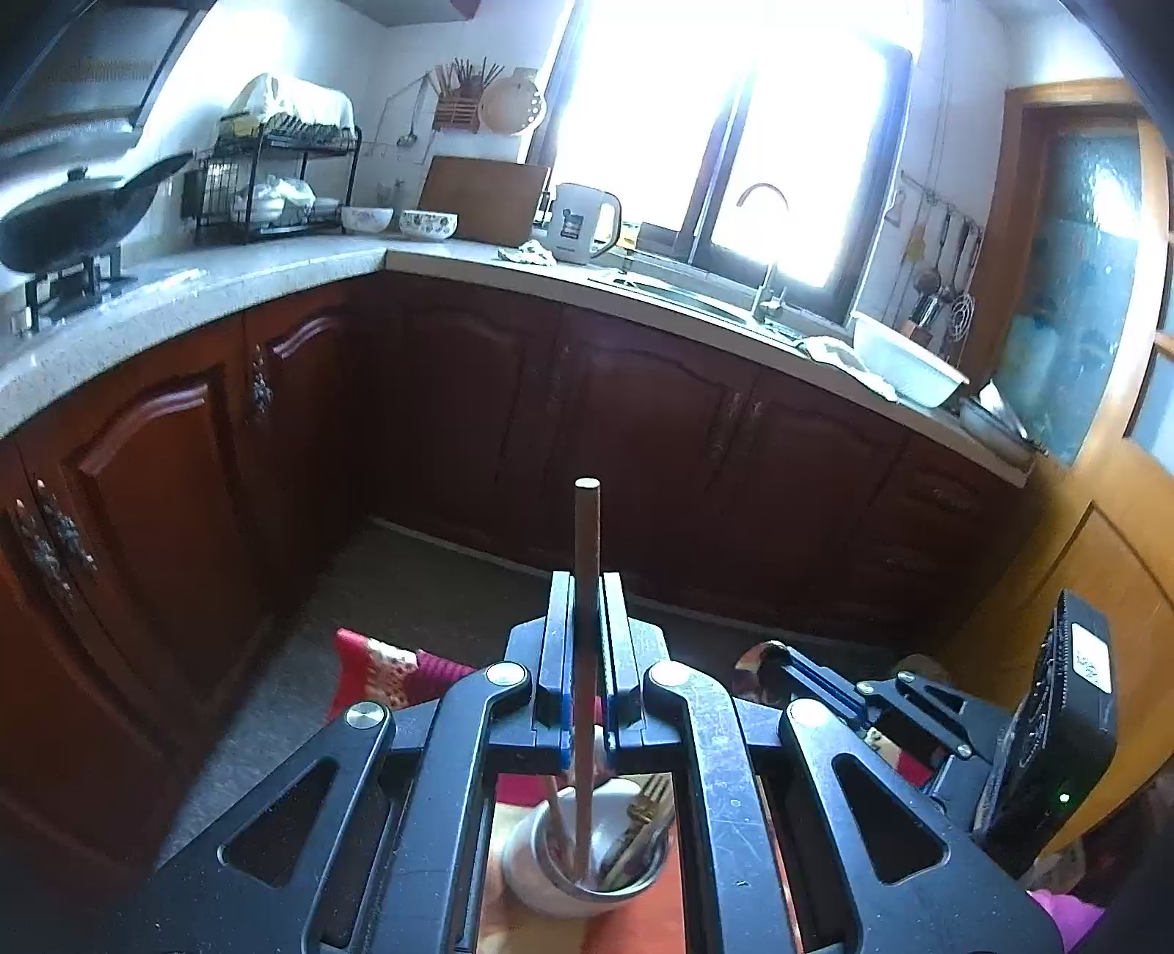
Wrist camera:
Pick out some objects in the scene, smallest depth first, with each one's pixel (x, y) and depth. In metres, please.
- white bowl: [271, 209], 0.725 m
- white bowl: [918, 374], 0.837 m
- white bowl: [323, 207], 0.909 m
- white bowl: [425, 225], 0.961 m
- white bowl: [365, 219], 0.962 m
- white electric kettle: [573, 223], 1.081 m
- wooden cutting board: [495, 202], 1.177 m

